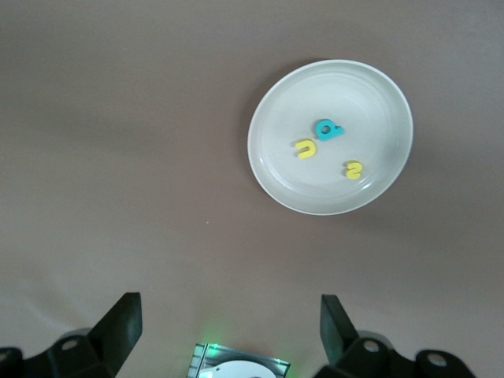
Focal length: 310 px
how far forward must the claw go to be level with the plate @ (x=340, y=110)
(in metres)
0.223
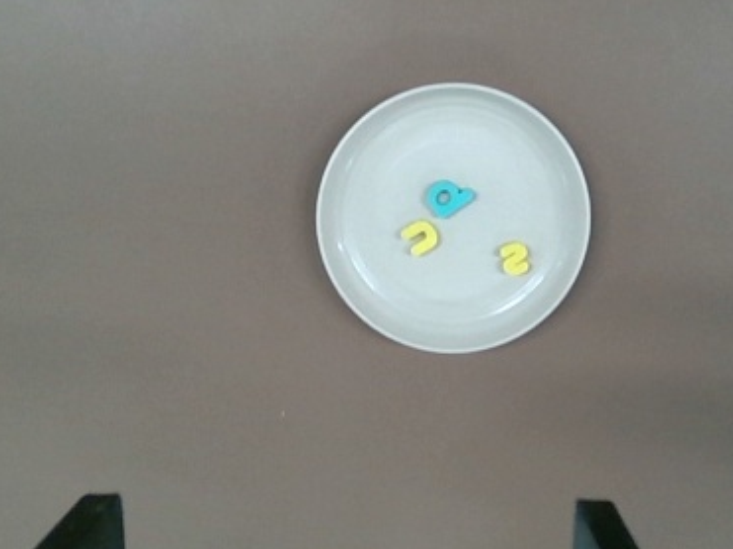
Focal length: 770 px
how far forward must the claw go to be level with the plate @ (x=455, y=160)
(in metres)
0.412
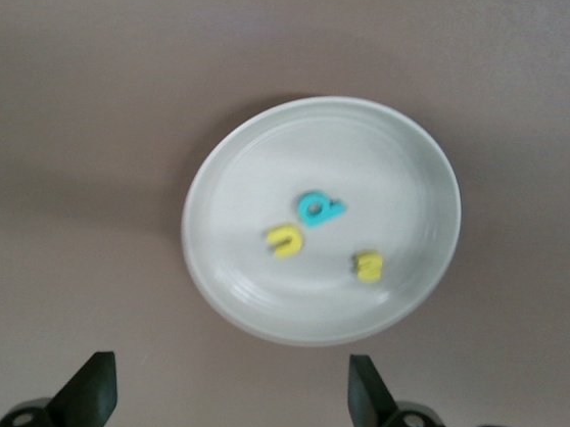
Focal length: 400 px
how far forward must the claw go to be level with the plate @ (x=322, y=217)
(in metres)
0.138
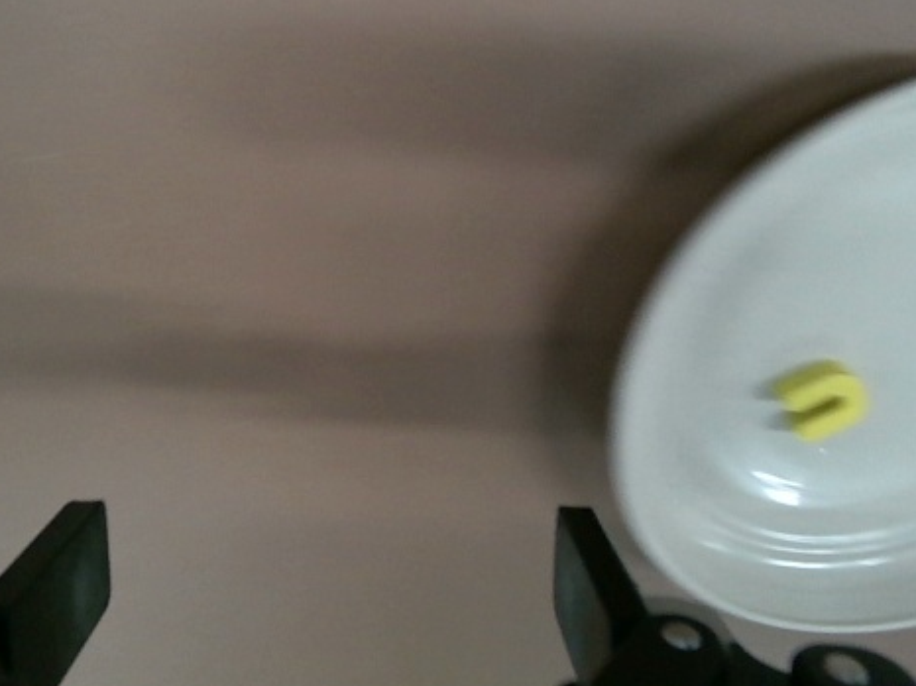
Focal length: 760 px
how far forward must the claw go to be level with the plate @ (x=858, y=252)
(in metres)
0.068
